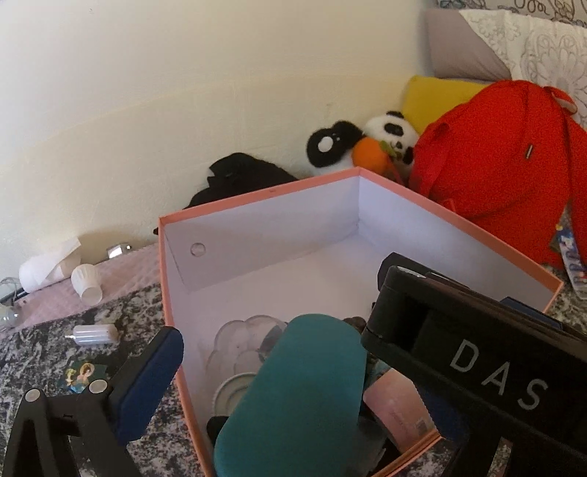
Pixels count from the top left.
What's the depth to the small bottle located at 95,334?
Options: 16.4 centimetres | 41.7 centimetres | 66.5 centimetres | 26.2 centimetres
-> 26.2 centimetres
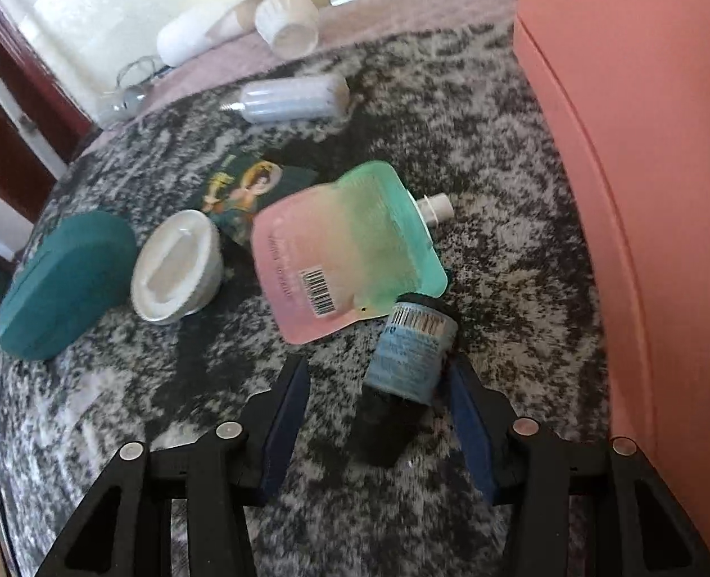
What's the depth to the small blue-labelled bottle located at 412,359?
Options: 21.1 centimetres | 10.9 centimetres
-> 10.9 centimetres
